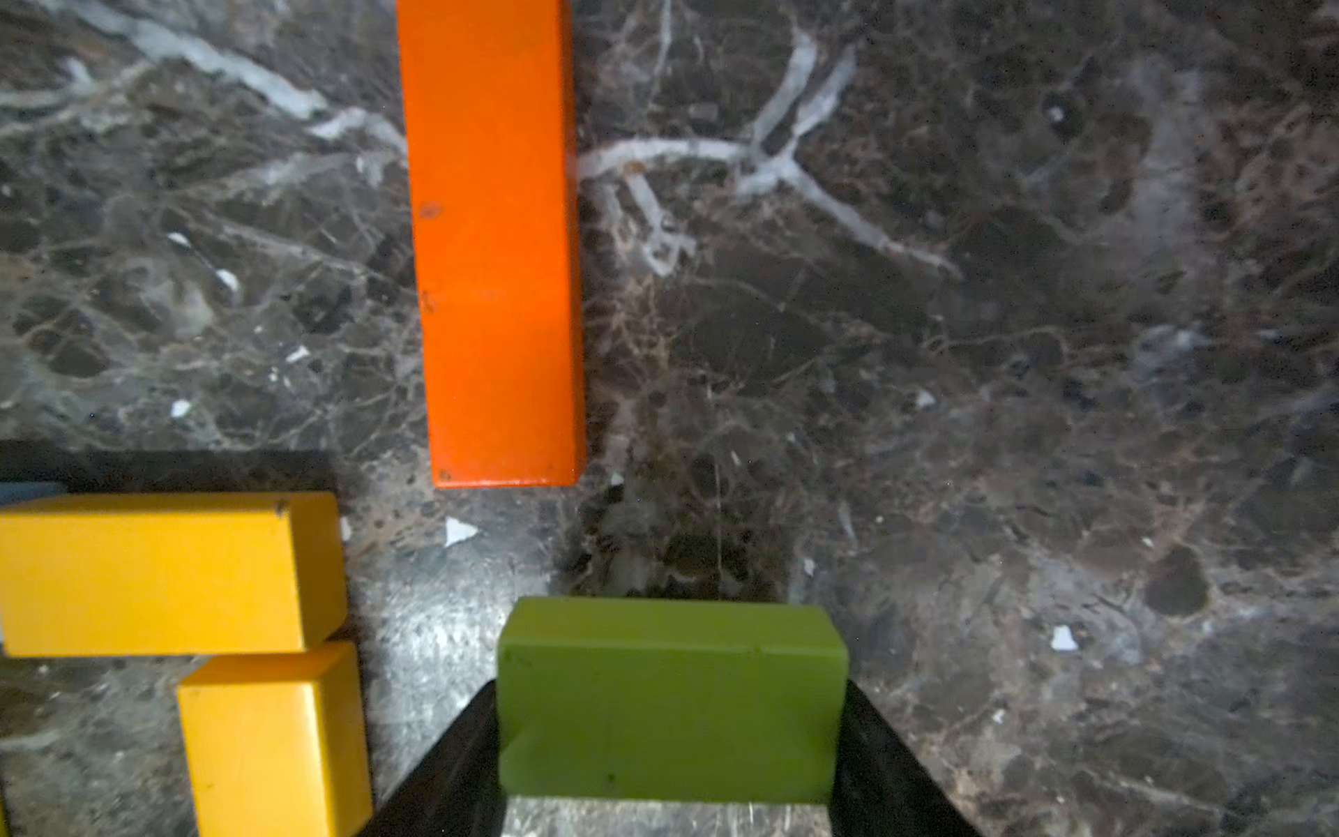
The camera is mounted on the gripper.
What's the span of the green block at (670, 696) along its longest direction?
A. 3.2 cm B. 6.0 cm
B
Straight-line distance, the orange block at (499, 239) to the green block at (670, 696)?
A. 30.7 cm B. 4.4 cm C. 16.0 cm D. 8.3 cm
D
